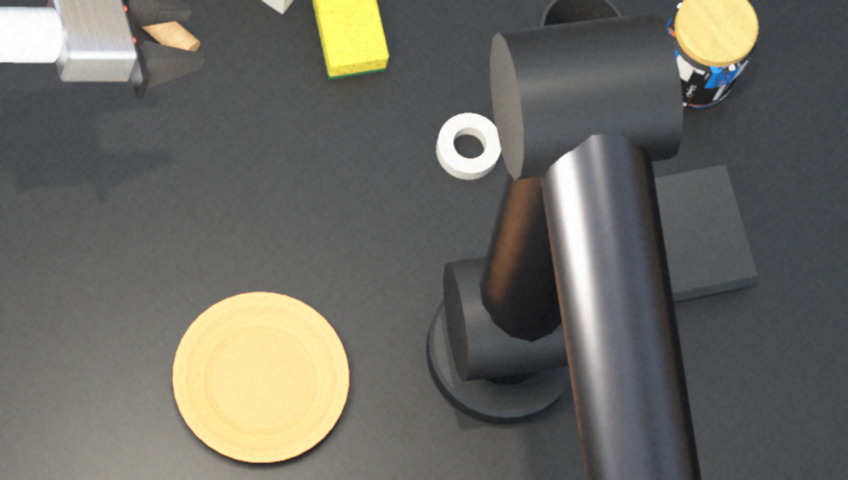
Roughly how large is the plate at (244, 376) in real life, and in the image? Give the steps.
Actual span ~ 15.4 cm
Opposite edges: (173, 372), (347, 382)
Span in the image = sqrt((347 - 173)**2 + (382 - 372)**2) = 174 px
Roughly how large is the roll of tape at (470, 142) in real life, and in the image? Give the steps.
Actual span ~ 6.2 cm
Opposite edges: (454, 175), (483, 117)
Span in the image = sqrt((483 - 454)**2 + (175 - 117)**2) = 65 px
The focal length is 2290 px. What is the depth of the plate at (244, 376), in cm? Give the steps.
Depth = focal length * actual span / span in the image = 2290 * 15.4 / 174 = 202.7 cm
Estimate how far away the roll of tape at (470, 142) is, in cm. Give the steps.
Depth = focal length * actual span / span in the image = 2290 * 6.2 / 65 = 218.4 cm
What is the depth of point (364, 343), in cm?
207.4
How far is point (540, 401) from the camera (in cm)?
203.7
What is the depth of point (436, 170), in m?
2.133
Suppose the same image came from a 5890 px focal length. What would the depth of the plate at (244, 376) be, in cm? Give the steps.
Depth = focal length * actual span / span in the image = 5890 * 15.4 / 174 = 521.3 cm
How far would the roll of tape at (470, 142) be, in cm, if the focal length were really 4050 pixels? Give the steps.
Depth = focal length * actual span / span in the image = 4050 * 6.2 / 65 = 386.3 cm
